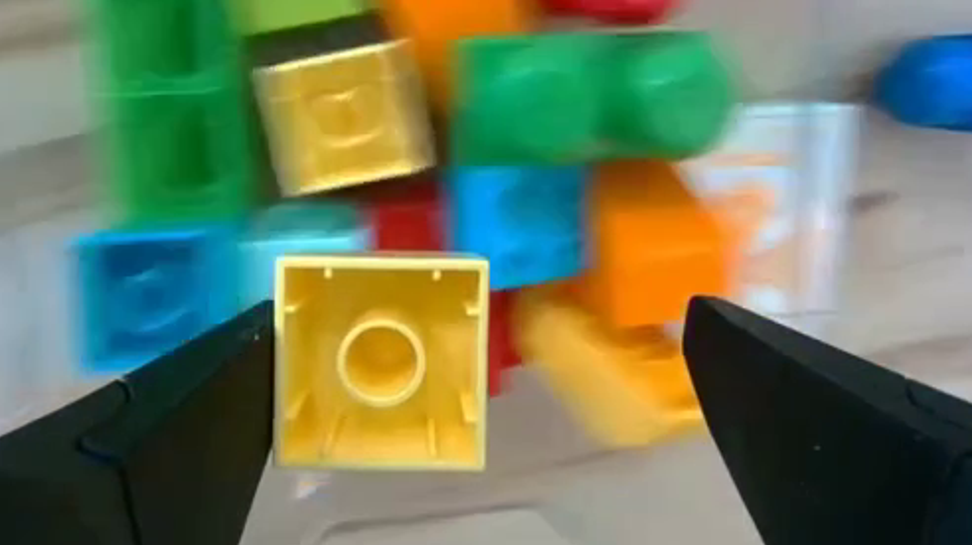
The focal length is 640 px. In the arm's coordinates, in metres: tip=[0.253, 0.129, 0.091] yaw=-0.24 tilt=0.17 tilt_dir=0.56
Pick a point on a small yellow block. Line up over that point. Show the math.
Small yellow block: pixel (380, 314)
Spot straight below the gripper: (452, 246)
Error right in the picture ≈ -0.019 m
Error up in the picture ≈ 0.005 m (measured in the arm's xy plane; from this camera angle, the point appears below the landing spot)
Picture right, in the arm's axes = (cos(yaw), sin(yaw)) = (cos(-0.24), sin(-0.24)) = (0.971, -0.238)
Picture up, in the arm's axes = (-sin(yaw), cos(yaw)) = (0.238, 0.971)
Move = error right × picture right + error up × picture up = -0.019 × (0.971, -0.238) + 0.005 × (0.238, 0.971) = (-0.017, 0.009) m
Goal = tip + move = (0.253, 0.129) + (-0.017, 0.009) = (0.236, 0.138) m
Distance to move = √((-0.017)² + 0.009²) = 0.019 m
Already lined up (within 0.02 m)? 0.019 < 0.02, so yes
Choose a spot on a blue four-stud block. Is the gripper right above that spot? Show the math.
Blue four-stud block: pixel (516, 204)
Spot straight below the gripper: (452, 246)
Error right in the picture ≈ 0.016 m
Error up in the picture ≈ 0.010 m
Picture right, in the arm's axes = (cos(yaw), sin(yaw)) = (cos(-0.24), sin(-0.24)) = (0.971, -0.238)
Picture up, in the arm's axes = (-sin(yaw), cos(yaw)) = (0.238, 0.971)
Move = error right × picture right + error up × picture up = 0.016 × (0.971, -0.238) + 0.010 × (0.238, 0.971) = (0.018, 0.006) m
Goal = tip + move = (0.253, 0.129) + (0.018, 0.006) = (0.271, 0.135) m
Distance to move = √(0.018² + 0.006²) = 0.019 m
Lined up (within 0.02 m)? 0.019 < 0.02, so yes
